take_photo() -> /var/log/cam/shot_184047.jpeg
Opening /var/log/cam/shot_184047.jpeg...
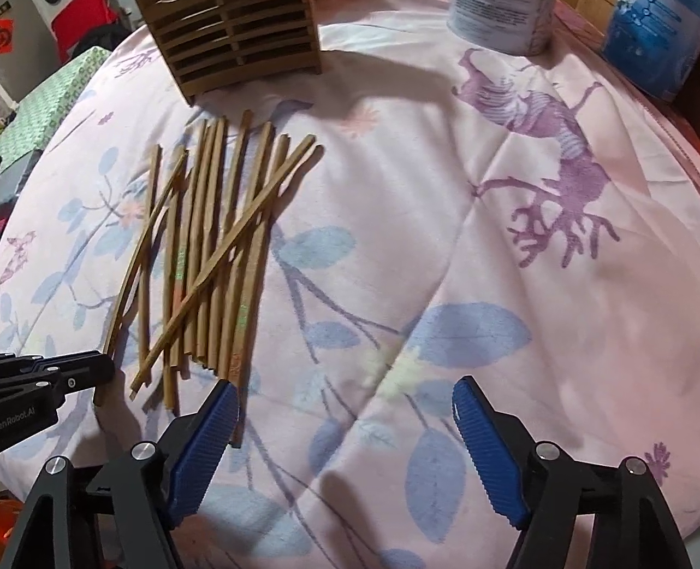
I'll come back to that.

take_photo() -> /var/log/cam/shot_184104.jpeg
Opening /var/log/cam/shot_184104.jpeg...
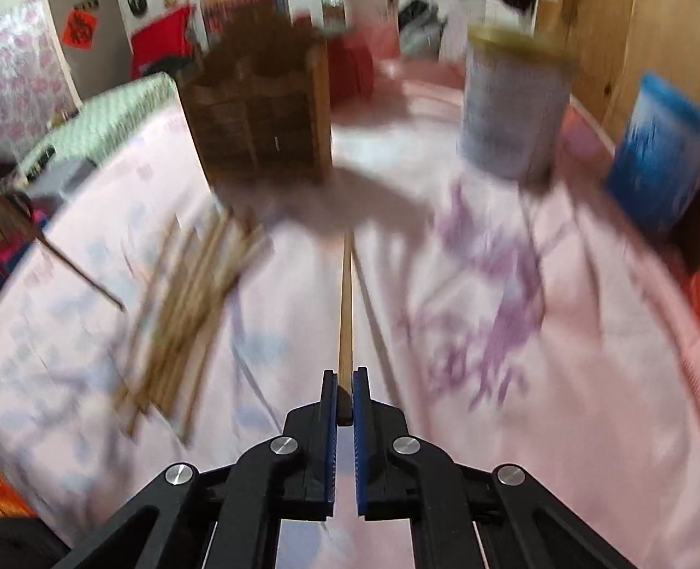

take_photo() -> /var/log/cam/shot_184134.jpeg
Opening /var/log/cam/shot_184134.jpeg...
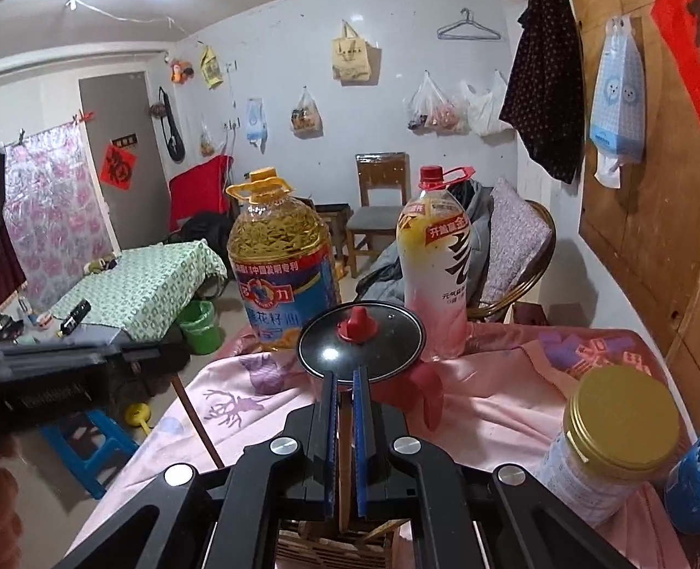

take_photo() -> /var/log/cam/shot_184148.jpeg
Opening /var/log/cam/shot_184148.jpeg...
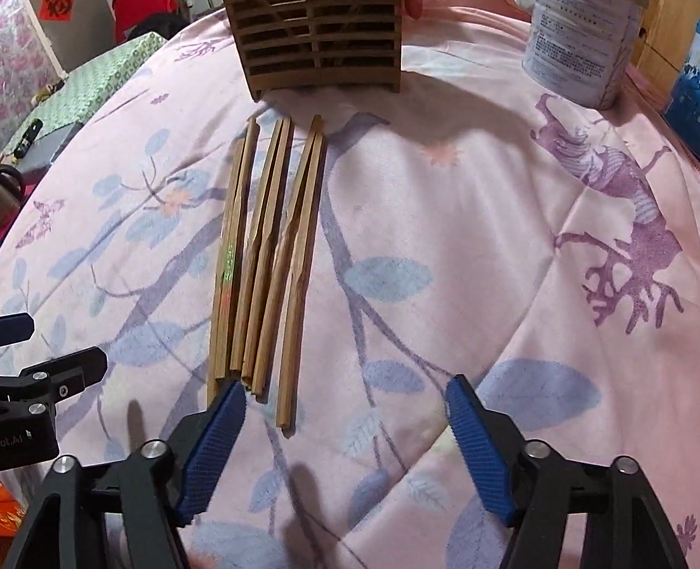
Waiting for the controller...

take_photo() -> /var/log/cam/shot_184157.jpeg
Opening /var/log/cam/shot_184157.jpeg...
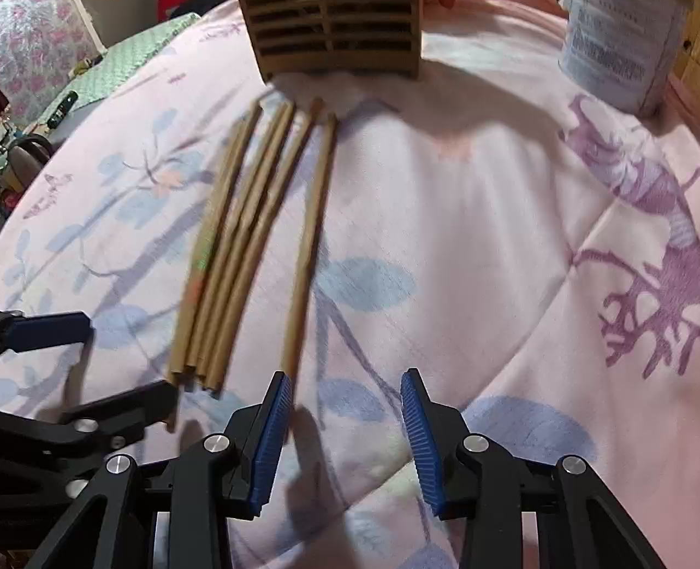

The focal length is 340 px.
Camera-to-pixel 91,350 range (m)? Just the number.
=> 0.149
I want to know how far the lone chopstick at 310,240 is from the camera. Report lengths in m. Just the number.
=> 0.166
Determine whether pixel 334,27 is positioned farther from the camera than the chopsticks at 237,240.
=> Yep.
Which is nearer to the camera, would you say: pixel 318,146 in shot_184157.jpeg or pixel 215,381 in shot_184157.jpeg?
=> pixel 215,381 in shot_184157.jpeg
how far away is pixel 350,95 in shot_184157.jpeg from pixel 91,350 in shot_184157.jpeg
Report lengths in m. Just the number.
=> 0.248
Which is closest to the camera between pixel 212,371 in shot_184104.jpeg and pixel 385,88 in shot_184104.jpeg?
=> pixel 212,371 in shot_184104.jpeg
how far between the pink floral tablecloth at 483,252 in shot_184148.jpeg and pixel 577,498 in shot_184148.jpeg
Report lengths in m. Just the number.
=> 0.141
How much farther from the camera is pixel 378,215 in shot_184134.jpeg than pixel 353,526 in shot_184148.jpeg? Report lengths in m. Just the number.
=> 2.158
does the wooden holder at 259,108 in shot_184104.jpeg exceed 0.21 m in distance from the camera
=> Yep.
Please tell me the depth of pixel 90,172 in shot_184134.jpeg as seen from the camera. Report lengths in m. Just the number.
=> 1.887
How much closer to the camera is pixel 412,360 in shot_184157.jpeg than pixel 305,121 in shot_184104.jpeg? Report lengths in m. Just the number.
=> 0.158
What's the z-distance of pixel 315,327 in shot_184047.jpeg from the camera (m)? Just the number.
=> 0.174
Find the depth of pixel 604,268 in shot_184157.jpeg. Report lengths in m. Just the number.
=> 0.140
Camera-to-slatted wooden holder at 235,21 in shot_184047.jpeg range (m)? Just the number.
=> 0.206
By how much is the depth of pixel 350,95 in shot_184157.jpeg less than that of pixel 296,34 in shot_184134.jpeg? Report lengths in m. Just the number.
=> 1.717
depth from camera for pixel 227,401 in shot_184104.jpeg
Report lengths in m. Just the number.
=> 0.210
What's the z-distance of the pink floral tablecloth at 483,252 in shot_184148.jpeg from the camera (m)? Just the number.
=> 0.176
